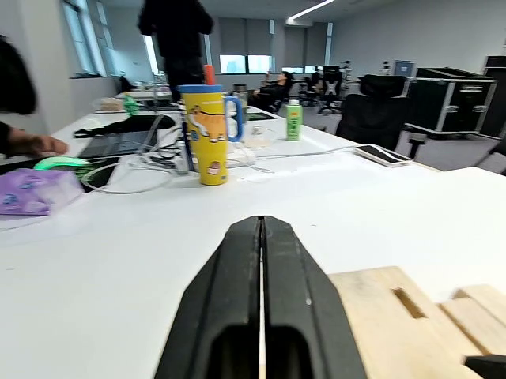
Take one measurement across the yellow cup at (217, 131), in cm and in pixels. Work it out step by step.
Physical size ≈ 19.8 cm
Edges: (207, 85), (227, 177)
Size in pixels = √((227 − 207)² + (177 − 85)²) = 94 px
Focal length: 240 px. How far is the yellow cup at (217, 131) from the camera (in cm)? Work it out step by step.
Depth = focal length × physical size ÷ size in pixels = 240 × 19.8 ÷ 94 = 50.6 cm
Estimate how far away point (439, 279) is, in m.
0.290
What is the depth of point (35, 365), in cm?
20.8
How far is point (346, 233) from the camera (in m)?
0.379
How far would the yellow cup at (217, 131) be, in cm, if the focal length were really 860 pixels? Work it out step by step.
Depth = focal length × physical size ÷ size in pixels = 860 × 19.8 ÷ 94 = 181.1 cm
